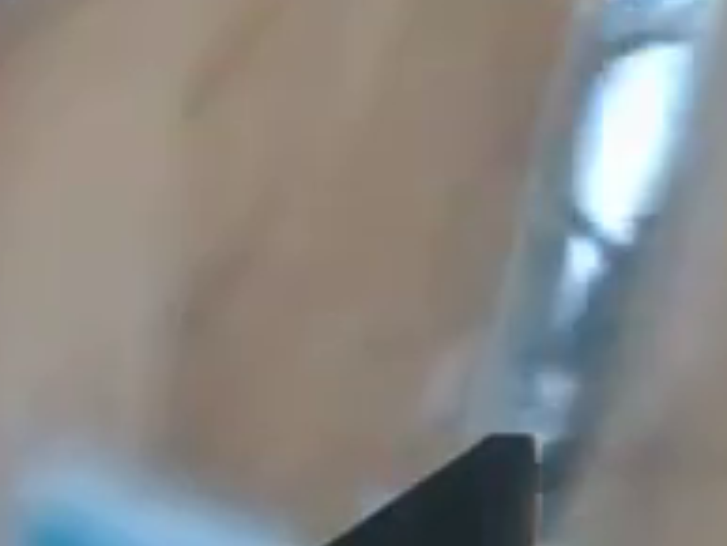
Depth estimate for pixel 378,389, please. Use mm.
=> 173
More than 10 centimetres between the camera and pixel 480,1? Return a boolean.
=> true
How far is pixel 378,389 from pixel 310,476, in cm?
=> 1.5
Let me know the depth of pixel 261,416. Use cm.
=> 17.7
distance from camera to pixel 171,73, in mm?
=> 190
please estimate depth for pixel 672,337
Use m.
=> 0.164
